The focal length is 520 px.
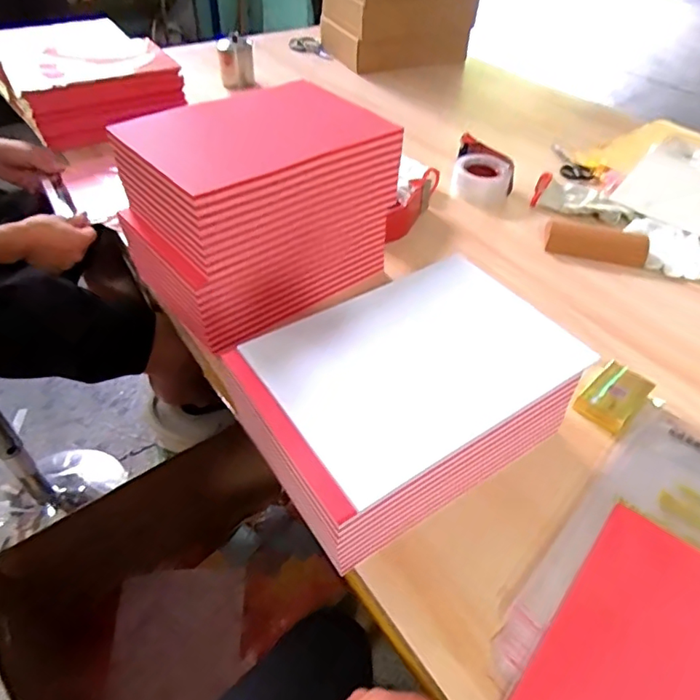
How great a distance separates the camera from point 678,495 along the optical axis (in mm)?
532

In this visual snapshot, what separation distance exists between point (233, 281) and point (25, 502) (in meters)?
0.98

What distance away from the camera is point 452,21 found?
1.37 metres

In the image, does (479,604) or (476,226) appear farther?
(476,226)

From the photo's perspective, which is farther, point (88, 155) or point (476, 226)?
point (88, 155)

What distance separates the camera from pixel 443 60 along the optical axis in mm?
1417

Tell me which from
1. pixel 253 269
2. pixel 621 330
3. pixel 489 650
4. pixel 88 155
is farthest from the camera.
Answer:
pixel 88 155

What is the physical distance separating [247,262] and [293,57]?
112.5 cm

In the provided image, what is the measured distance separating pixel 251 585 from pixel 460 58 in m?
1.43

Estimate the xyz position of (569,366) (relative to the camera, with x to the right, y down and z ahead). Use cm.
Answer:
(21.6, 1.6, 51.6)

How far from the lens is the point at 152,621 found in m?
1.03

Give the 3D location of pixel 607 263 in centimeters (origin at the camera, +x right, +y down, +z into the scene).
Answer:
(40.5, -13.7, 82.4)

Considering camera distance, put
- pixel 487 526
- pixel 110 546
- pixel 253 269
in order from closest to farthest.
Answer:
pixel 487 526
pixel 253 269
pixel 110 546

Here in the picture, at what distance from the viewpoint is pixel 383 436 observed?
19.55 inches

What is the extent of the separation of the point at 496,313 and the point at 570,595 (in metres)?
0.27

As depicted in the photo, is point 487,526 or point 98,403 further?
point 98,403

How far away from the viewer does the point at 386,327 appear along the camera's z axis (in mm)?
520

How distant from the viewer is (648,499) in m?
0.53

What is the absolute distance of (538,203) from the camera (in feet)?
3.05

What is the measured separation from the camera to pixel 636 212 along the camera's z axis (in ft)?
2.99

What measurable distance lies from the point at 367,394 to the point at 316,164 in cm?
27.4

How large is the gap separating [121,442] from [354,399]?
43.48 inches

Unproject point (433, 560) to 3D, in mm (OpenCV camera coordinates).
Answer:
(76, 193, 481)
